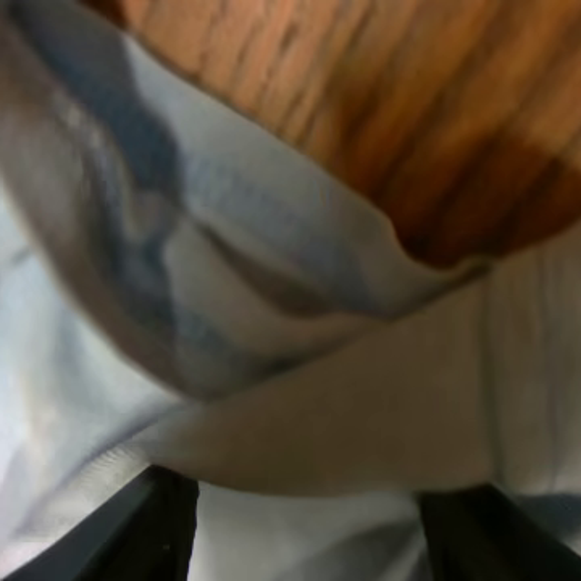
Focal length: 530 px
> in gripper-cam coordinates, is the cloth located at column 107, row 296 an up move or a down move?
up
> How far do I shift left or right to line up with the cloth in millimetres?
37 to the left
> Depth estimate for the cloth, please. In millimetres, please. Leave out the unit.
96
